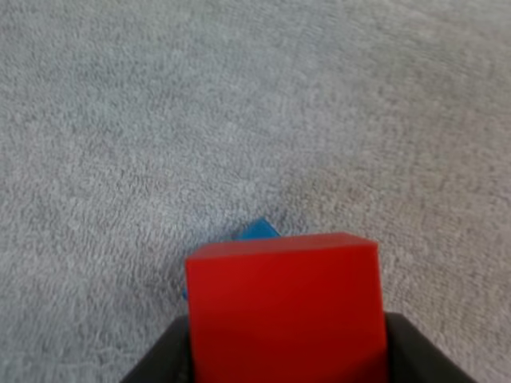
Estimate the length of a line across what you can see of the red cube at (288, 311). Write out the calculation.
Physical size ≈ 3.8 cm
Endpoints: (188, 317), (382, 307)
Apparent size = sqrt((382 - 188)^2 + (317 - 307)^2) = 194 px
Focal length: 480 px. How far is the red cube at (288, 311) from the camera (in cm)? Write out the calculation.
Distance from the camera = focal length * physical size / apparent size = 480 * 3.8 / 194 = 9.4 cm
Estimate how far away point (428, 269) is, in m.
0.199
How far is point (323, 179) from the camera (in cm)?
20.9
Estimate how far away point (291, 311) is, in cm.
9.4
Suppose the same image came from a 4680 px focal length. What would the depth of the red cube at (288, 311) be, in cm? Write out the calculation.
Distance from the camera = focal length * physical size / apparent size = 4680 * 3.8 / 194 = 91.7 cm
